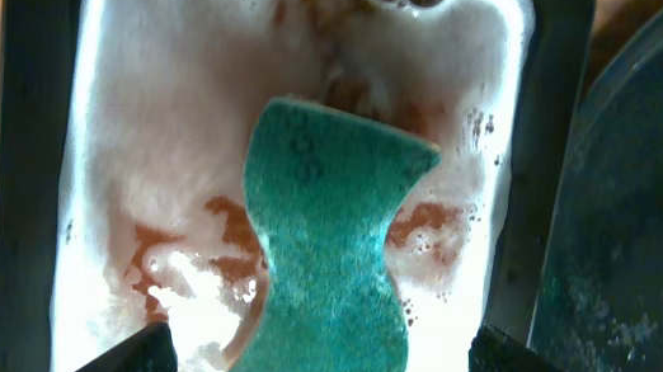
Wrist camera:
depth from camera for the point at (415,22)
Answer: 16.7 cm, roughly.
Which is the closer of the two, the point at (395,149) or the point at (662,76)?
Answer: Pretty sure it's the point at (395,149).
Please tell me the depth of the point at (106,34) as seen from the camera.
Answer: About 15.9 cm from the camera.
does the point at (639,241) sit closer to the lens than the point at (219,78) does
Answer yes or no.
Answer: no
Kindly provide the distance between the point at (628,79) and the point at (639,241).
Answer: About 7.3 cm.
